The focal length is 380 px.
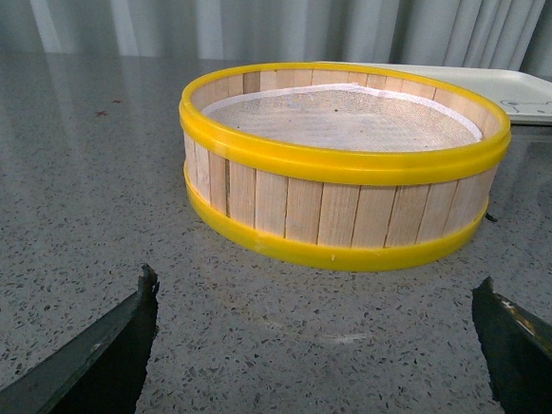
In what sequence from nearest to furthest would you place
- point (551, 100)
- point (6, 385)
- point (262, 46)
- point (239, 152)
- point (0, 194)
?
point (6, 385)
point (239, 152)
point (0, 194)
point (551, 100)
point (262, 46)

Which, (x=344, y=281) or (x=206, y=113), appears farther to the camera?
(x=206, y=113)

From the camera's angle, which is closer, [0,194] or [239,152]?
[239,152]

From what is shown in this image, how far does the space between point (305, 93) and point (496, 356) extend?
312mm

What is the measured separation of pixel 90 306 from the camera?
0.565 ft

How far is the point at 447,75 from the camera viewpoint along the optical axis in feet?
2.226

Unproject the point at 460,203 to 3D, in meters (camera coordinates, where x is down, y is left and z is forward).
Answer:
(-0.002, -0.098, 0.200)

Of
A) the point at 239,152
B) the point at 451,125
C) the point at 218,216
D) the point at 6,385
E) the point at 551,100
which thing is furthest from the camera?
the point at 551,100

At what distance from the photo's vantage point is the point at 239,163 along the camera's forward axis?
192 millimetres

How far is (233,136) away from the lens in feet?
0.623

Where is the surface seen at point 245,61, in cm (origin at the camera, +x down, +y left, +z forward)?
(-27.9, 5.8, 73.5)

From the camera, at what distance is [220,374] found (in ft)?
0.478

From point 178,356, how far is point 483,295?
0.115 m

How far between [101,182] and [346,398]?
0.225 meters

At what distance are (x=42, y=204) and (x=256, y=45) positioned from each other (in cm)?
59.5

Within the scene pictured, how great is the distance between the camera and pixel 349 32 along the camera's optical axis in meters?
0.725

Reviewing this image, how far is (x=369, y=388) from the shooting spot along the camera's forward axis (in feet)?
0.469

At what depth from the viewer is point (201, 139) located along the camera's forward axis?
0.677 feet

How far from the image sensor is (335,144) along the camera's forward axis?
0.927 feet

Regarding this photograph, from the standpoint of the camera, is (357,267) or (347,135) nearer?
(357,267)

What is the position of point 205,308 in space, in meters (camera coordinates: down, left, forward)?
(0.047, 0.033, 0.176)

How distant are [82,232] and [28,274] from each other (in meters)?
0.040

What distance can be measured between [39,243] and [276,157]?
144 millimetres
